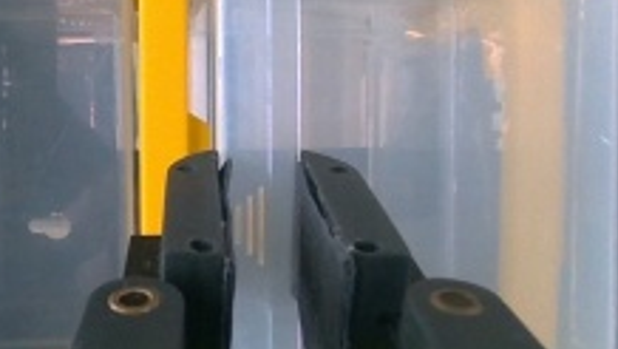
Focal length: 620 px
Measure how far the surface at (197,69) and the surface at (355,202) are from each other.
The Euclidean distance from the surface at (197,69) to the surface at (355,202) measures 73mm.
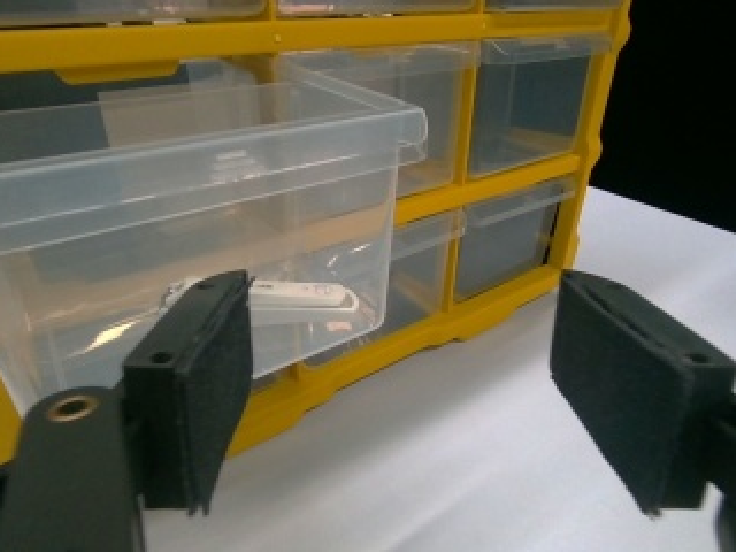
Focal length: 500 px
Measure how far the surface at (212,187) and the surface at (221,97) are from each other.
The Euclidean distance from the surface at (212,187) to the surface at (221,97) measures 103mm.
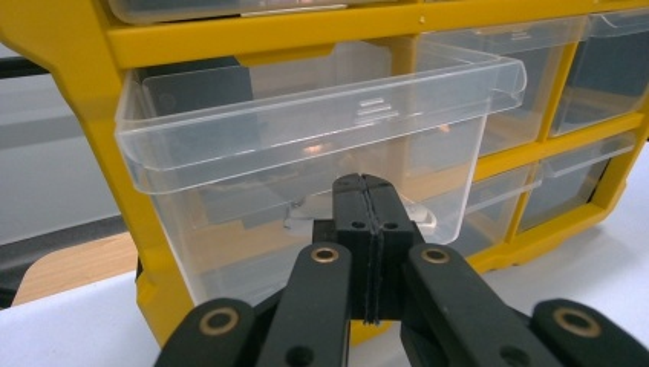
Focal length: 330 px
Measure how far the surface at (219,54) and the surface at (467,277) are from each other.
The Euclidean distance from the surface at (219,54) to the surface at (467,277) measures 105mm.
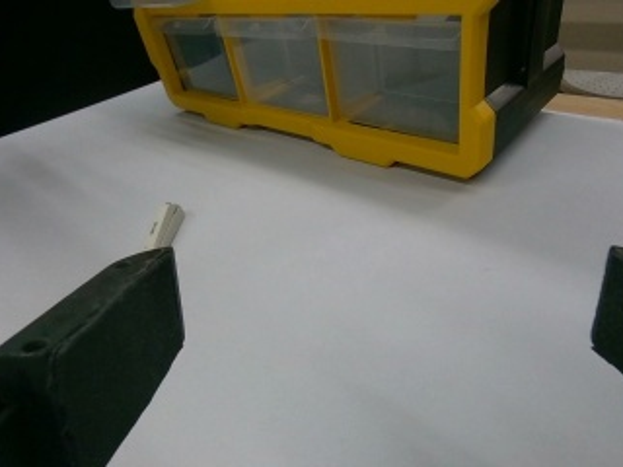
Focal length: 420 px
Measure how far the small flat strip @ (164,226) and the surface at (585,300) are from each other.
The Euclidean distance from the small flat strip @ (164,226) to the surface at (585,300) measures 252mm.
